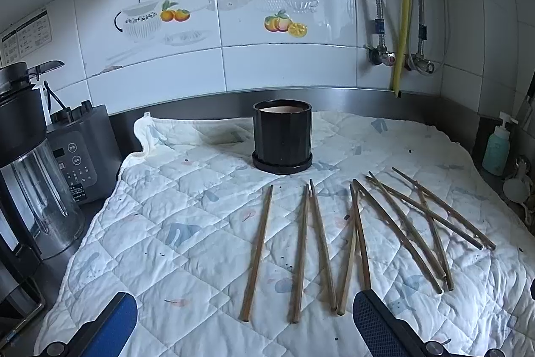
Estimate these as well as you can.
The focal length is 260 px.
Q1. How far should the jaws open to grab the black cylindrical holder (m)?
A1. 0.101 m

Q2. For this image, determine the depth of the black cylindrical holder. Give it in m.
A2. 0.416 m

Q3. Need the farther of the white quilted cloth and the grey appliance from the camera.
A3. The grey appliance

